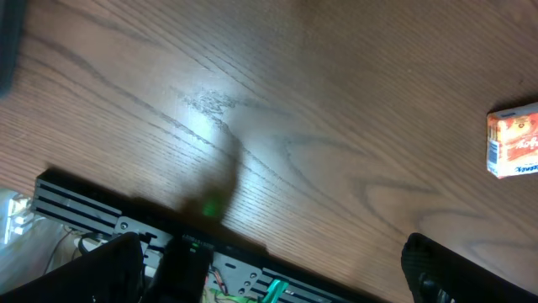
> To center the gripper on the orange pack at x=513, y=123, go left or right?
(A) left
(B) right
(B) right
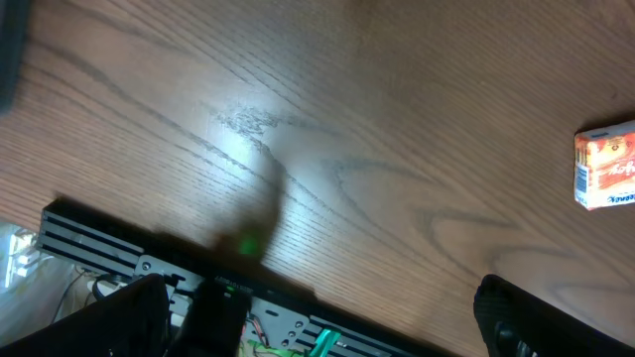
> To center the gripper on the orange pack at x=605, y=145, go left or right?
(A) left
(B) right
(B) right
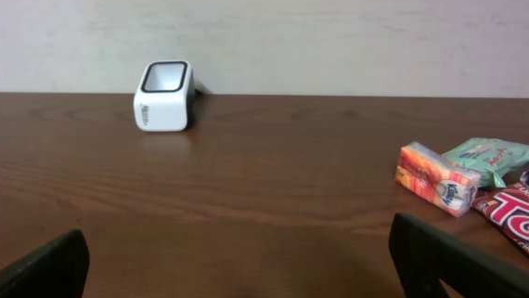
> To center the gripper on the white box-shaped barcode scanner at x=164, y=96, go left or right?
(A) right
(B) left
(B) left
